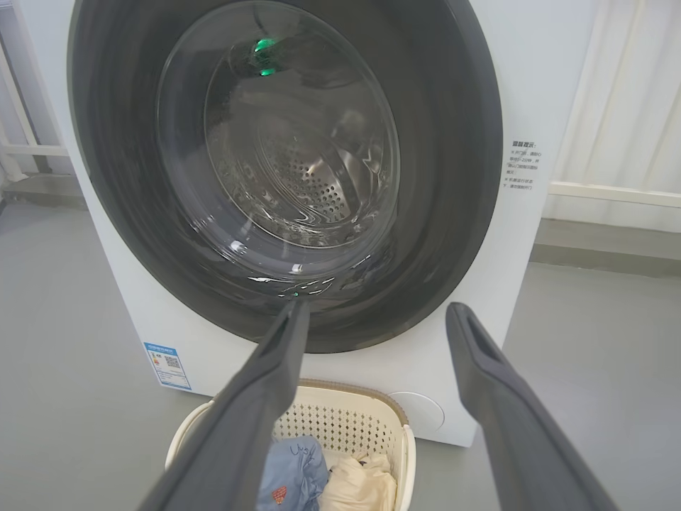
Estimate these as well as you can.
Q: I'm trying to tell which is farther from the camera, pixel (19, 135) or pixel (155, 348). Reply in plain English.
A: Pixel (19, 135) is the more distant one.
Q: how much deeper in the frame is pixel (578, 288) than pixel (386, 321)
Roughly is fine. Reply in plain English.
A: Close to 59 centimetres.
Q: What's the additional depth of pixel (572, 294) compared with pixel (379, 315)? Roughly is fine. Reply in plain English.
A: Pixel (572, 294) sits 56 centimetres further back.
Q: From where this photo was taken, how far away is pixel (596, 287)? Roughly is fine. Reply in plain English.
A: Maybe 100 centimetres.
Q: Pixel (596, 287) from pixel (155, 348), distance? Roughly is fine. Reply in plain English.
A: About 117 centimetres apart.
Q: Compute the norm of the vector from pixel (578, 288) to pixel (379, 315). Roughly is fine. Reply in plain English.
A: My estimate is 90 centimetres.
